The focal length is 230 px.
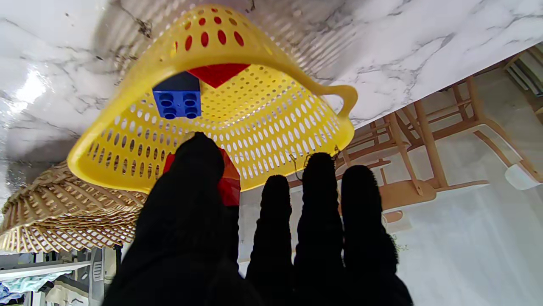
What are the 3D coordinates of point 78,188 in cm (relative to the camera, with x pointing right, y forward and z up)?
(-17.5, 21.4, -2.4)

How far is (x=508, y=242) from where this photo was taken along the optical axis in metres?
0.415

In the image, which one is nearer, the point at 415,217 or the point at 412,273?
the point at 412,273

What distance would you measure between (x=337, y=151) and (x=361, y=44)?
0.086 meters

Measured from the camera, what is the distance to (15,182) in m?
0.281

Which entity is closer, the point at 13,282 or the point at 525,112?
the point at 525,112

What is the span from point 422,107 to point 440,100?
0.040m

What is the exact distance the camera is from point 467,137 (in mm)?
497

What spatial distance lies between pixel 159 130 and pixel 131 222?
1.067 ft

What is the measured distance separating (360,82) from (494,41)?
0.122 meters

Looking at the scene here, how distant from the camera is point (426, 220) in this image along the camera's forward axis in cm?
48.1

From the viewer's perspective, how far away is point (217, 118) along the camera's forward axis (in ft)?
0.751

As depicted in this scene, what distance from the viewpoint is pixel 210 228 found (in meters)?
0.063

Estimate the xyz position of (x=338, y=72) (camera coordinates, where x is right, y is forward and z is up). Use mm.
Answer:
(65, 209, 81)

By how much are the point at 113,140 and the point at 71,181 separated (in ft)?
0.302

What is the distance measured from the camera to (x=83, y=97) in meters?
0.178

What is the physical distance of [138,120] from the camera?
0.606 feet

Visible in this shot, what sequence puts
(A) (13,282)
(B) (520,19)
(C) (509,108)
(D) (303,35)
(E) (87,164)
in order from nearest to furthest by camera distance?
(E) (87,164)
(D) (303,35)
(B) (520,19)
(C) (509,108)
(A) (13,282)

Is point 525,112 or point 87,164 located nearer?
point 87,164

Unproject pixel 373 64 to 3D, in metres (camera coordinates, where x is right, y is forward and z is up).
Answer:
(0.096, 0.208, 0.088)

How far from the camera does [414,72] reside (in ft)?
0.752

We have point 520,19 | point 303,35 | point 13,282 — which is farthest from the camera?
point 13,282

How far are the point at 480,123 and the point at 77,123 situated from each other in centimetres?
68.9
